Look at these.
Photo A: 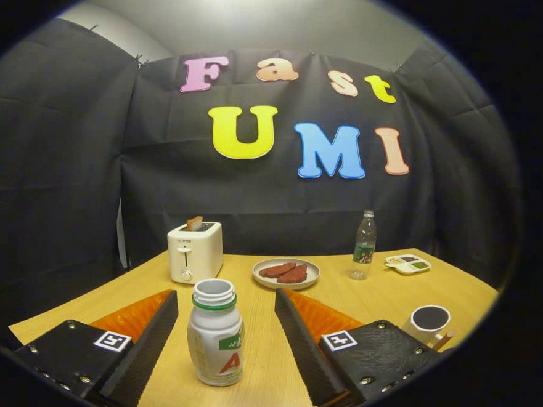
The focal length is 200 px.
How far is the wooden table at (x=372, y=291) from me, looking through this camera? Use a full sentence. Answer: Along the camera's viewing axis, the wooden table at (x=372, y=291) is 17.2 inches out.
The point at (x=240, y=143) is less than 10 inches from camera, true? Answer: no
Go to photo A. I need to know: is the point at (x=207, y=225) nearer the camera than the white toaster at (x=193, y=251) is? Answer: no
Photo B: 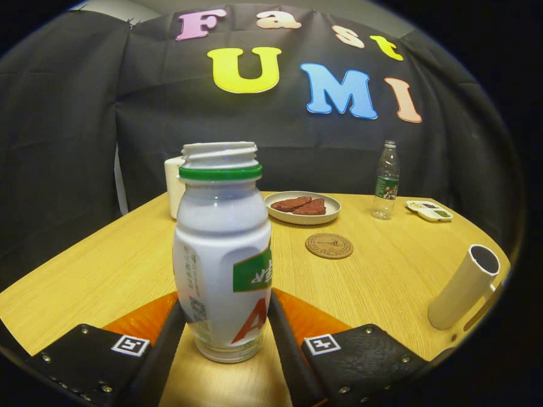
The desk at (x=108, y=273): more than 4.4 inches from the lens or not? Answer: yes
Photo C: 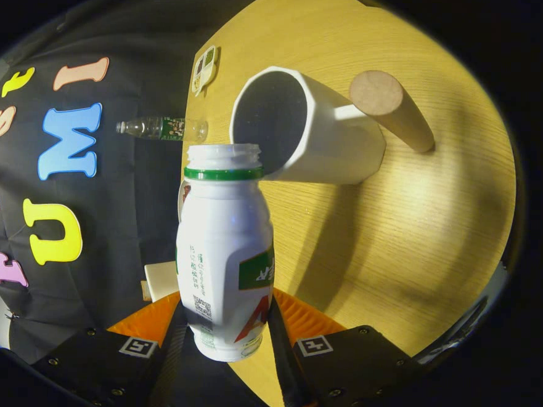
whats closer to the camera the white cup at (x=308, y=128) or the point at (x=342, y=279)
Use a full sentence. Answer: Comparing how far the white cup at (x=308, y=128) and the point at (x=342, y=279) are from the camera, the nearer is the white cup at (x=308, y=128).
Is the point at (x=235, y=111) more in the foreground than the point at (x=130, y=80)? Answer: yes
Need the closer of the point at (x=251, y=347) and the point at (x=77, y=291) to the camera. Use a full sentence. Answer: For the point at (x=251, y=347) versus the point at (x=77, y=291), closer to the camera is the point at (x=251, y=347).
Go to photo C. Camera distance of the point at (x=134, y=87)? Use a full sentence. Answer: Relative to the camera, the point at (x=134, y=87) sits at a depth of 22.1 inches.
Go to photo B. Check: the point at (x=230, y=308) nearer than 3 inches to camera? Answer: no
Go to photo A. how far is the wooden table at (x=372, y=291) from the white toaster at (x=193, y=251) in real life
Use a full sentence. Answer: Between the white toaster at (x=193, y=251) and the wooden table at (x=372, y=291), the distance is 18.8 inches.
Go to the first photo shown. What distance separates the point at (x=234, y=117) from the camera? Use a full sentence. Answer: The distance between the lens and the point at (x=234, y=117) is 32.3 inches.
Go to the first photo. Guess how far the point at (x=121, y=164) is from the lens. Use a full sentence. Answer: The distance from the camera to the point at (x=121, y=164) comes out to 29.0 inches.
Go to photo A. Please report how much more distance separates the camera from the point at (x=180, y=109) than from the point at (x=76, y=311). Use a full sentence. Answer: Along the optical axis, the point at (x=180, y=109) is offset behind the point at (x=76, y=311) by 23.1 inches.
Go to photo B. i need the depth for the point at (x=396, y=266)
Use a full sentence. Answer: Along the camera's viewing axis, the point at (x=396, y=266) is 10.5 inches out.
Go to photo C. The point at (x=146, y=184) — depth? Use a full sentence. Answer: The camera sees the point at (x=146, y=184) at a depth of 25.8 inches.
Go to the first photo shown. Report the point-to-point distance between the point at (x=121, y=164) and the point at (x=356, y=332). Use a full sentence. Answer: The Euclidean distance from the point at (x=121, y=164) to the point at (x=356, y=332) measures 40.4 inches.
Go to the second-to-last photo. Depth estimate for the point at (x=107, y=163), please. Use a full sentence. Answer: The depth at the point at (x=107, y=163) is 23.2 inches.
